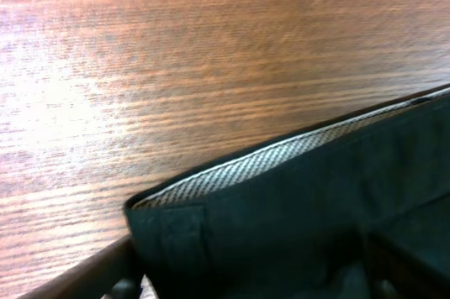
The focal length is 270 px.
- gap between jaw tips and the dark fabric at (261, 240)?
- It's 0.2 in.
